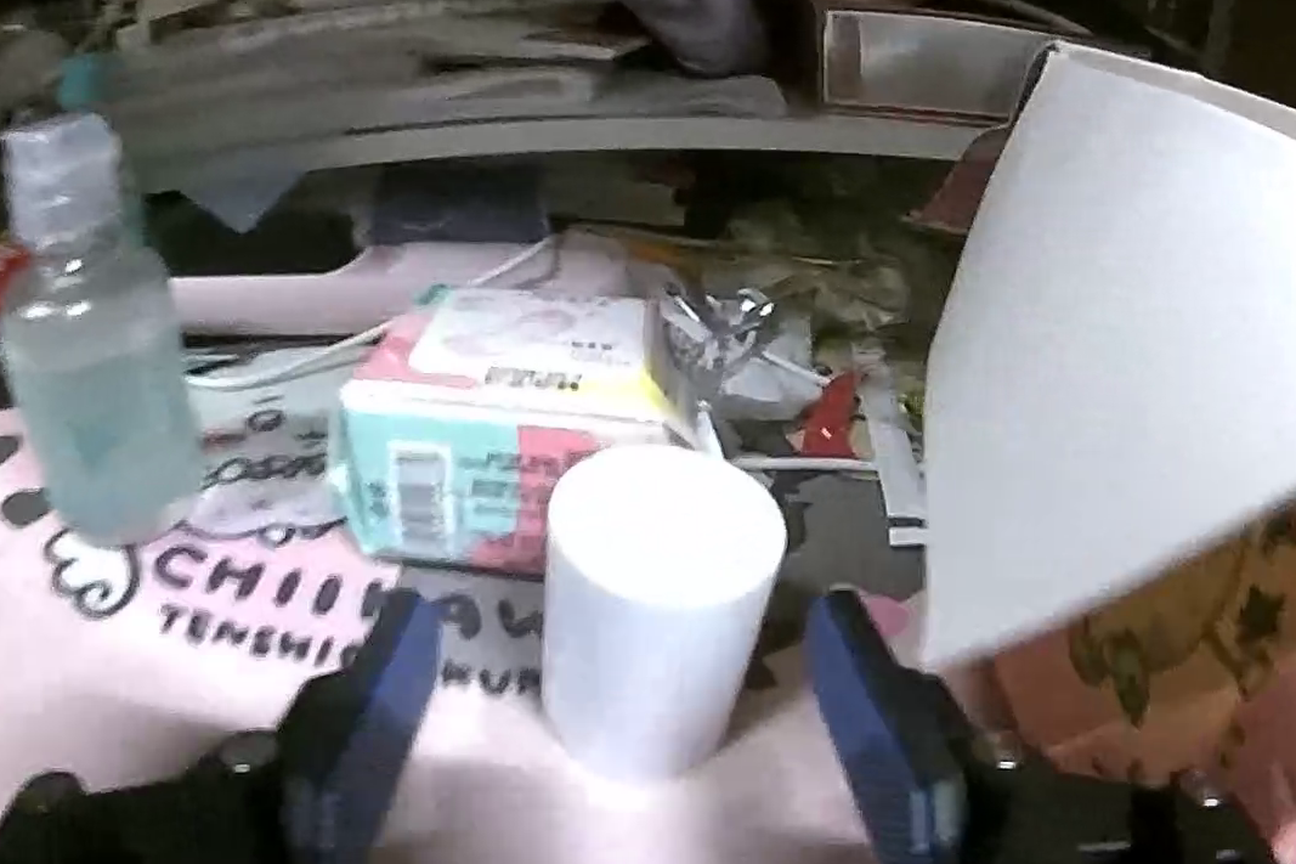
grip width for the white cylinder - 3.5 centimeters
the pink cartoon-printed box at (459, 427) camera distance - 15.2 centimeters
